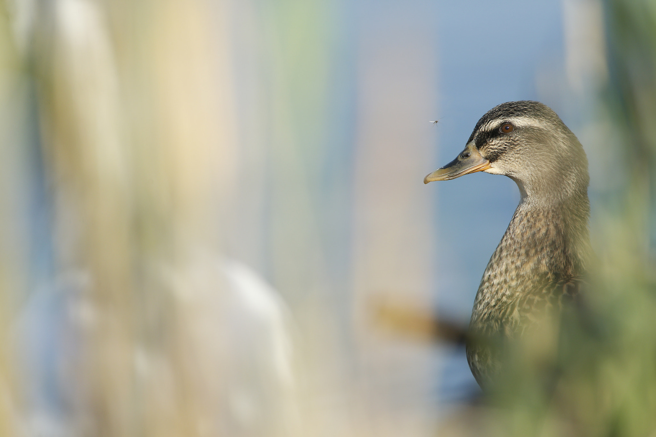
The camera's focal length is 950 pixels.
[request] Give the depth of the duck at (532, 229) relative to the camera. In mm, please. Number only.
[reply] 666
